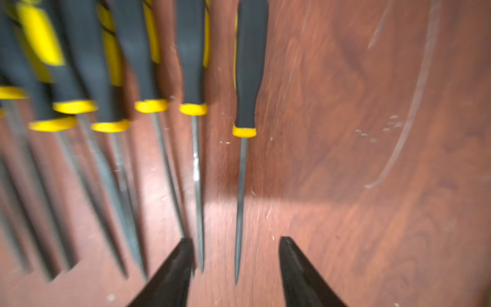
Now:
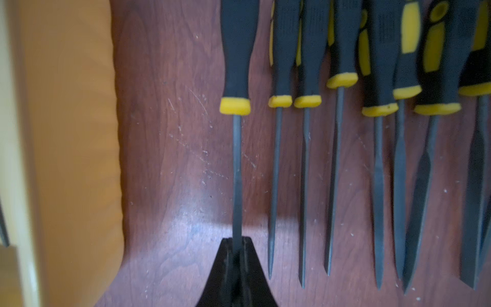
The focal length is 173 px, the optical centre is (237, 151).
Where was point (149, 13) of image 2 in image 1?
out of view
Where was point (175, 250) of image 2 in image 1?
out of view
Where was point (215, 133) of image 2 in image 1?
out of view
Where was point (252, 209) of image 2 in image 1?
out of view
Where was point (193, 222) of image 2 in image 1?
out of view
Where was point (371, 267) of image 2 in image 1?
[114, 262]
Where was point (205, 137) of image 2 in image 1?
out of view
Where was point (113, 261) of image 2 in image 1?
out of view
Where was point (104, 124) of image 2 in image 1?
out of view
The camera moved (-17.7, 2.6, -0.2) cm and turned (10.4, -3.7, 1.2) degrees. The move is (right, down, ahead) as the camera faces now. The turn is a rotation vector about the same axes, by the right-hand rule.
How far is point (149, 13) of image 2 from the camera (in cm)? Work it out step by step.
Same point in image 1: out of view, so can't triangulate
Estimated depth: about 11.0 cm
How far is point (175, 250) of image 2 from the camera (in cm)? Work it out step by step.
Same point in image 1: out of view, so can't triangulate
Estimated depth: about 12.9 cm
